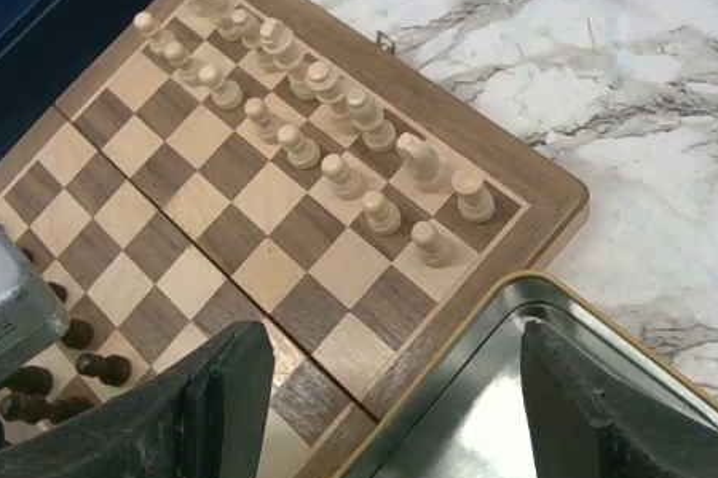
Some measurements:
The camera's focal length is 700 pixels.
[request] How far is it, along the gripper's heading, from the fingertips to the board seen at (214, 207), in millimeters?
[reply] 171mm
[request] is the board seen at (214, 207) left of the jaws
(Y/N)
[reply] Y
